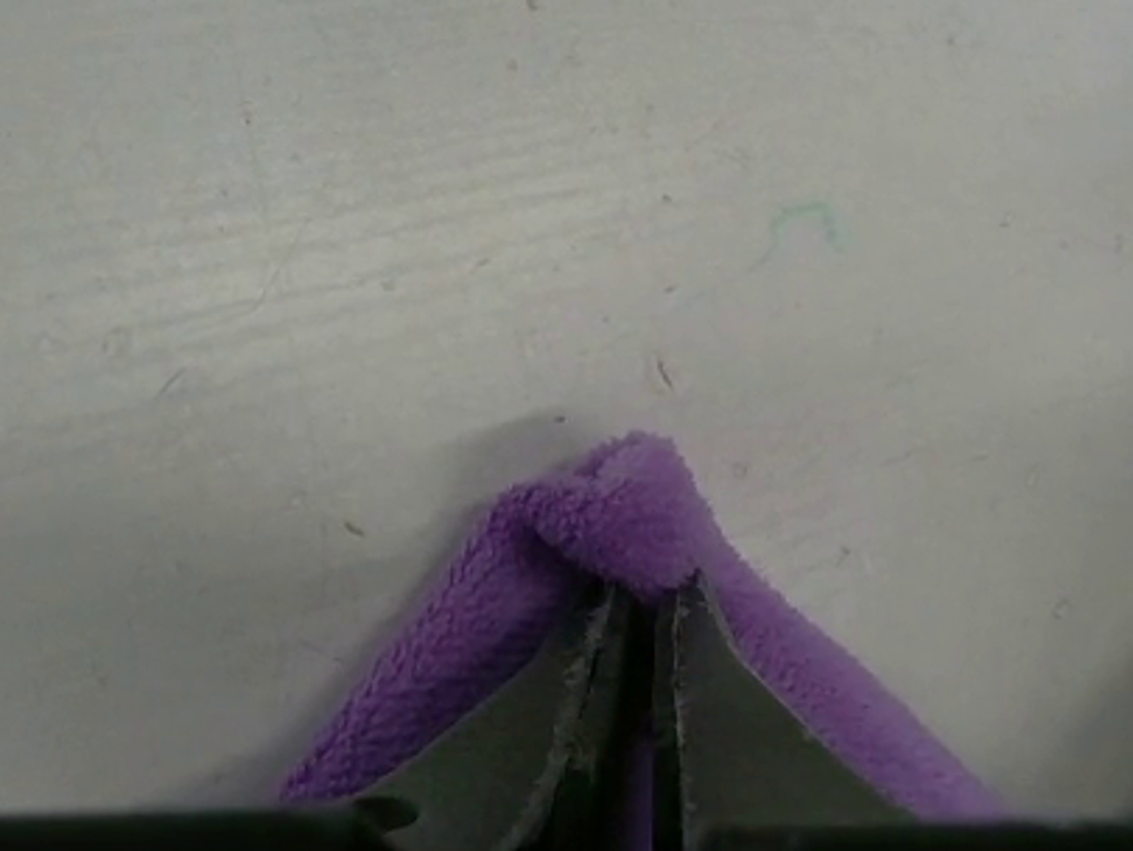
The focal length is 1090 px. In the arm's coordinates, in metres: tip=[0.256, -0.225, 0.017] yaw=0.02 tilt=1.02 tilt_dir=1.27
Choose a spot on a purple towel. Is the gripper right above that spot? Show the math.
Purple towel: pixel (625, 519)
Spot straight below the gripper: (623, 585)
Error right in the picture ~ -0.007 m
Error up in the picture ~ 0.009 m
Picture right, in the arm's axes = (cos(yaw), sin(yaw)) = (cos(0.02), sin(0.02)) = (1.000, 0.020)
Picture up, in the arm's axes = (-sin(yaw), cos(yaw)) = (-0.020, 1.000)
Move = error right * picture right + error up * picture up = -0.007 * (1.000, 0.020) + 0.009 * (-0.020, 1.000) = (-0.007, 0.009) m
New position = tip + move = (0.256, -0.225) + (-0.007, 0.009) = (0.249, -0.216) m
Length of the move = sqrt((-0.007)**2 + 0.009**2) = 0.011 m
Lined up (within 0.02 m)? 0.011 < 0.02, so yes
